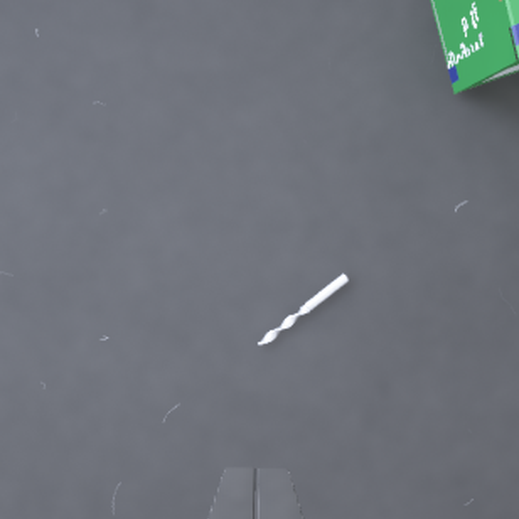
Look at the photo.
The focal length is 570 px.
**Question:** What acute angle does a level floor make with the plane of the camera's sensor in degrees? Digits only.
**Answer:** 6

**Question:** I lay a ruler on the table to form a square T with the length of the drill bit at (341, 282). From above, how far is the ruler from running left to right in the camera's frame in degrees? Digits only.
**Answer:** 49

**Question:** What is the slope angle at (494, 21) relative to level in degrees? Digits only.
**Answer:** 90

